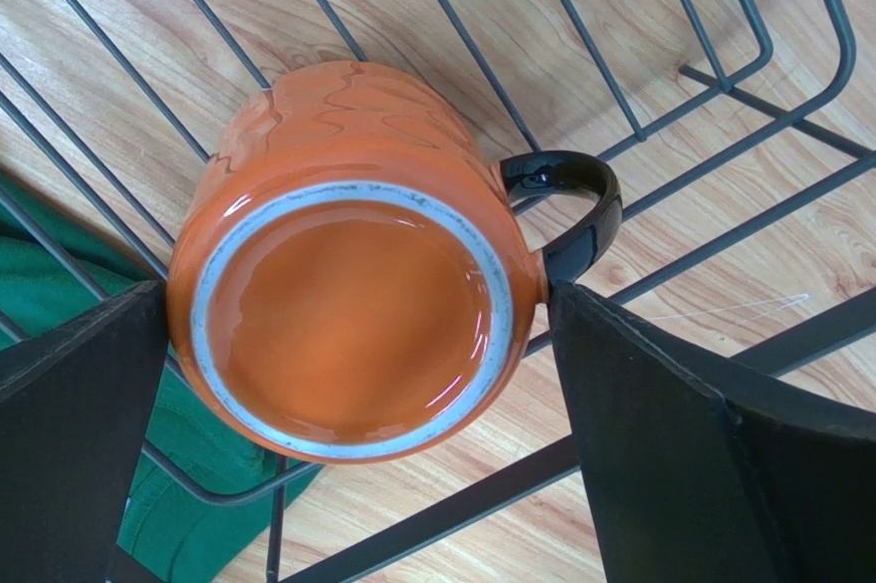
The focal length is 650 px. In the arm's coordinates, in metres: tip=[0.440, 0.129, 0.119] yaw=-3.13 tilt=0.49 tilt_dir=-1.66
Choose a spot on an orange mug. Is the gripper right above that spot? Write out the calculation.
Orange mug: at (360, 285)
Where the gripper would land: (355, 293)
Error right in the image ≈ 0.000 m
Error up in the image ≈ 0.008 m
Image right, in the arm's axes = (cos(yaw), sin(yaw)) = (cos(-3.13), sin(-3.13)) = (-1.000, -0.012)
Image up, in the arm's axes = (-sin(yaw), cos(yaw)) = (0.012, -1.000)
Move = error right * image right + error up * image up = 0.000 * (-1.000, -0.012) + 0.008 * (0.012, -1.000) = (0.000, -0.008) m
Target = tip + move = (0.440, 0.129) + (0.000, -0.008) = (0.440, 0.121) m
Length of the move = sqrt(0.000^2 + (-0.008)^2) = 0.008 m
Lined up (within 0.02 m)? 0.008 < 0.02, so yes
